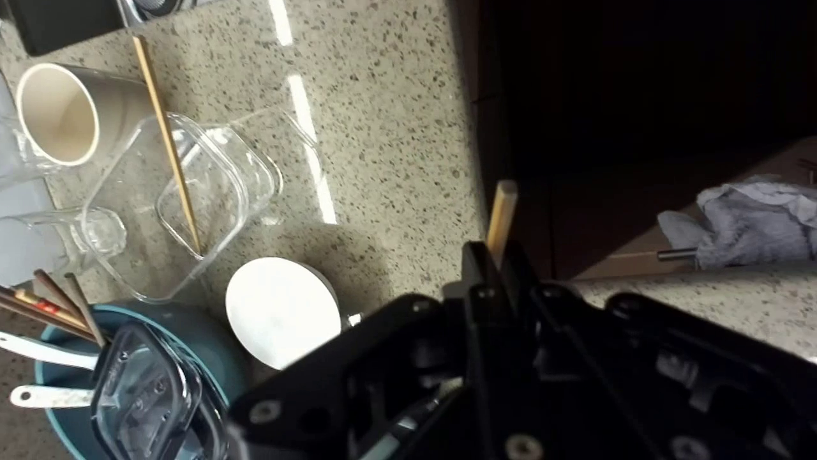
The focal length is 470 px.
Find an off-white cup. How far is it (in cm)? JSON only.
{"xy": [72, 119], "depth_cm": 47.0}
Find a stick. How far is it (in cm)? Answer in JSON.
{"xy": [145, 64], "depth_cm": 36.2}
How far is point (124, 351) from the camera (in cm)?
49.9
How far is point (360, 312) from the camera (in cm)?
51.2
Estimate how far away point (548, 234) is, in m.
0.717
